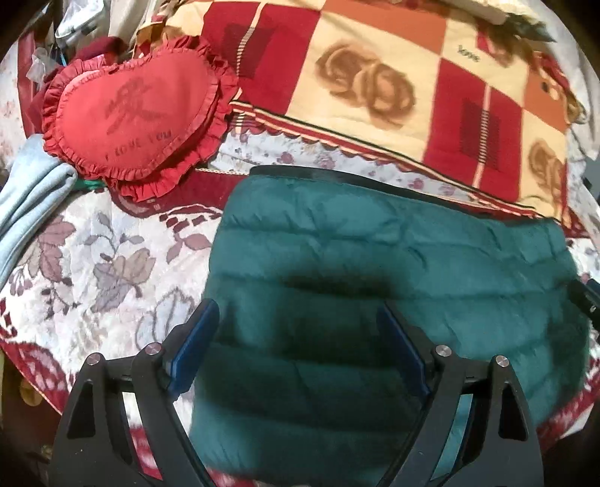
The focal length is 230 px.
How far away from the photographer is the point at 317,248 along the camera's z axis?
151mm

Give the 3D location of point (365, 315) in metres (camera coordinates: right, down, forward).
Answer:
(0.039, 0.041, 0.126)

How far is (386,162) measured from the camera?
0.388 meters

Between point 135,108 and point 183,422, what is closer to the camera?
point 183,422

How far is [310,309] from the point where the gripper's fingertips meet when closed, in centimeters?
0.8

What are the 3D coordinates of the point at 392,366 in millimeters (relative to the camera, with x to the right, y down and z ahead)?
(53, 67, 107)

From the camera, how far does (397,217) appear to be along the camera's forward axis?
0.517ft

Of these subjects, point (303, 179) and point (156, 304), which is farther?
point (156, 304)

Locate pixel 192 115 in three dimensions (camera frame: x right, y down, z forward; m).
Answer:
(-0.199, -0.249, 0.359)

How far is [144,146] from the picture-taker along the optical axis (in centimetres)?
32.2

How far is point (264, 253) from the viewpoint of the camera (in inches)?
5.96

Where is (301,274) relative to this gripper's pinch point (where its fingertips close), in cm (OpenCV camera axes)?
(0.3, -1.7, 1.3)

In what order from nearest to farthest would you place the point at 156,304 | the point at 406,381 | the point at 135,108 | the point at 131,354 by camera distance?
the point at 406,381 < the point at 131,354 < the point at 156,304 < the point at 135,108

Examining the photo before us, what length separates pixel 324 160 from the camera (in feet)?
1.327

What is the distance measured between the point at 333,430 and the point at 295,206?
142 millimetres

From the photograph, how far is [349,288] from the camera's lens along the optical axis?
137 millimetres

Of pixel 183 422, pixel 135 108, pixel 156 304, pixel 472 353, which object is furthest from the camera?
pixel 135 108

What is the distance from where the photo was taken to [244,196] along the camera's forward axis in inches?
6.66

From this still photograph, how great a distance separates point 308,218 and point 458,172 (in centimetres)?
40.1

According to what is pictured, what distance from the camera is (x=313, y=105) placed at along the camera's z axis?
1.229 feet

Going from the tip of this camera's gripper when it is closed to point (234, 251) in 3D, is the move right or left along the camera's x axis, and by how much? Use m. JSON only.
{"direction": "left", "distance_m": 0.043}

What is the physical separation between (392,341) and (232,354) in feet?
0.290

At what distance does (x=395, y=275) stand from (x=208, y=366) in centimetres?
12.8

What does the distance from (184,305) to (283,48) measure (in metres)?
0.480

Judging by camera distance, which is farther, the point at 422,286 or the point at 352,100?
the point at 352,100

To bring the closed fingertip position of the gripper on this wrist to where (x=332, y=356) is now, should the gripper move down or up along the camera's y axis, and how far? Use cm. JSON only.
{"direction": "down", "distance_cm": 2.6}

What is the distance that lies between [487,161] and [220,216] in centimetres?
54.8
